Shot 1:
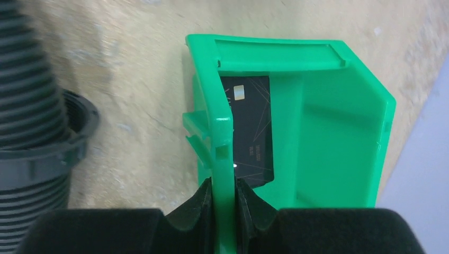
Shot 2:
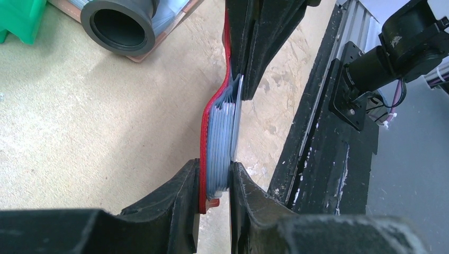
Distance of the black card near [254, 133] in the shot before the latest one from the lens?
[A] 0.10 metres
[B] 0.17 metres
B
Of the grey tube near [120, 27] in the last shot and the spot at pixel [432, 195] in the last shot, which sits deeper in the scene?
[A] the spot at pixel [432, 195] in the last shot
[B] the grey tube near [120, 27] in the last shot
A
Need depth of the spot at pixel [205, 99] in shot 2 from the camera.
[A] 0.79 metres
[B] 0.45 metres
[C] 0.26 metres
C
